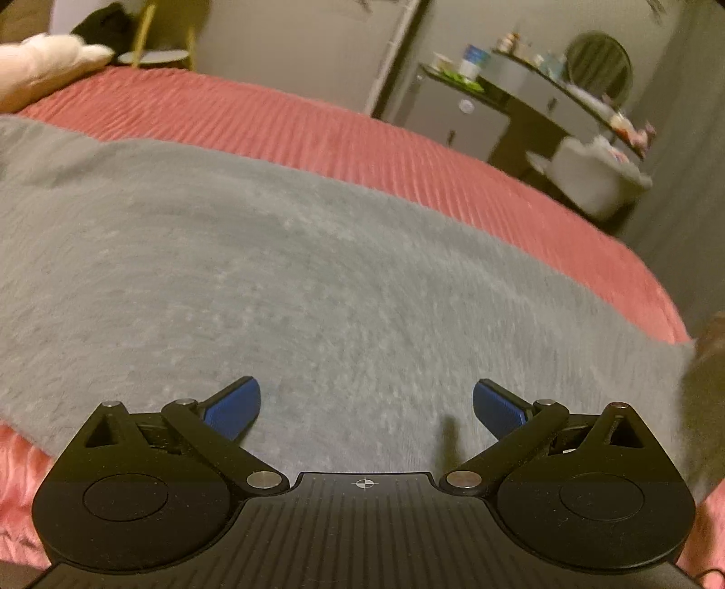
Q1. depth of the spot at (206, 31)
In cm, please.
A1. That's 121.5cm.

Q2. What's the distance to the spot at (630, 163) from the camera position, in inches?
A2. It's roughly 37.3in from the lens.

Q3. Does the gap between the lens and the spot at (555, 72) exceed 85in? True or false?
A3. False

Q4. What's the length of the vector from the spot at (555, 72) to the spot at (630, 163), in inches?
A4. It's about 23.7in.

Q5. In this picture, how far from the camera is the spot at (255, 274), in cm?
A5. Estimated at 19.3cm.

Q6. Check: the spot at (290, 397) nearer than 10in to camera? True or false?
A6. True

